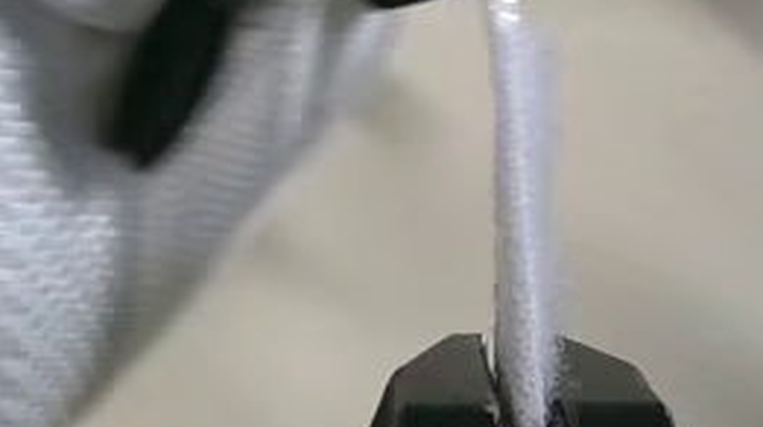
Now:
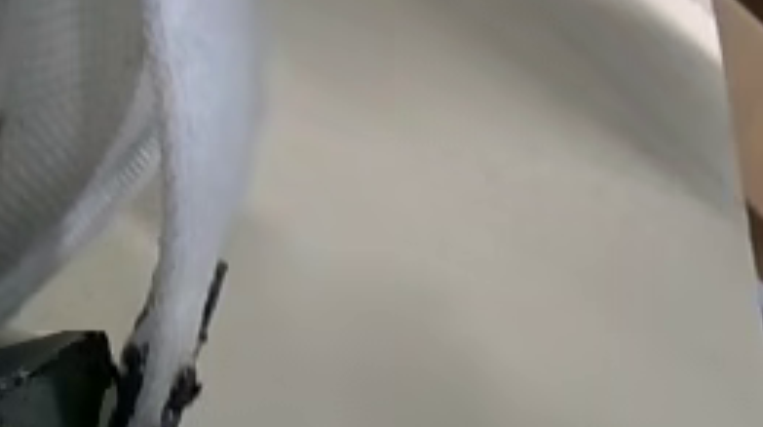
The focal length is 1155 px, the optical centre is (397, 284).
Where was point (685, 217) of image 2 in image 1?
[752, 70]
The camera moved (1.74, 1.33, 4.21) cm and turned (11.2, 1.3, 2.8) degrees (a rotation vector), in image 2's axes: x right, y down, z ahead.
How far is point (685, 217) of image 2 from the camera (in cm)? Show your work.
Same point in image 1: (752, 70)
Lens distortion: small
Corrected for the turn = (752, 70) rotated by (-11.2, -1.3, -2.8) degrees = (712, 283)
Disparity in y = 283 - 217 = 66 px
Pixels from centre = 283 - 284 = -1 px
Depth = (focal length · move down - pixels from centre · move ahead) / disparity = (1155 · 1.33 - (-1) · 4.21) / 66 = (1536.15 - (-4.21)) / 66 = 1540.36 / 66 = 23.3 cm
